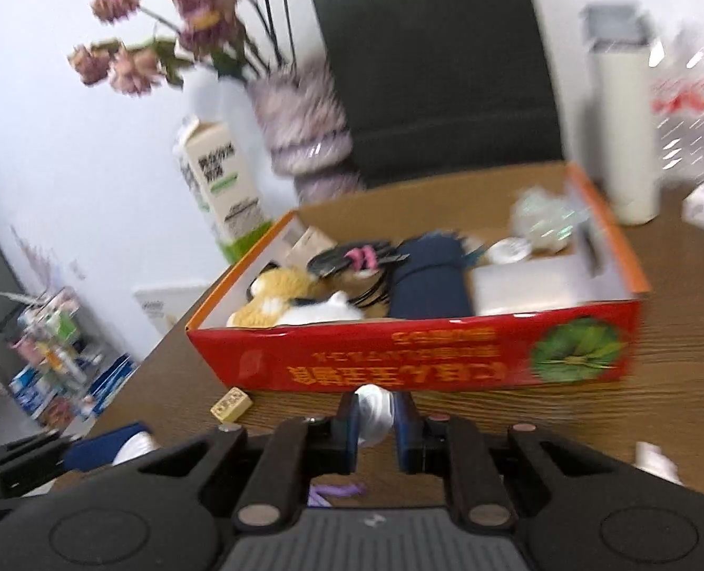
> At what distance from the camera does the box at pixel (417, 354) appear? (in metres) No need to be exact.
Depth: 0.23 m.
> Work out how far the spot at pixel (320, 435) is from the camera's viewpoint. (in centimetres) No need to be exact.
It's about 9 cm away.
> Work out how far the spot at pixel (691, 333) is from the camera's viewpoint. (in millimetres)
205 mm or so.
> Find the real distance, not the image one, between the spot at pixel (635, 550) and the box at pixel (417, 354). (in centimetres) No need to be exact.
Estimated: 20 cm.
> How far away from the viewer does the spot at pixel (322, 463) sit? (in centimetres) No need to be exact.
I'd estimate 9 cm.
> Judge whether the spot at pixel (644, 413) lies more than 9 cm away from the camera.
yes
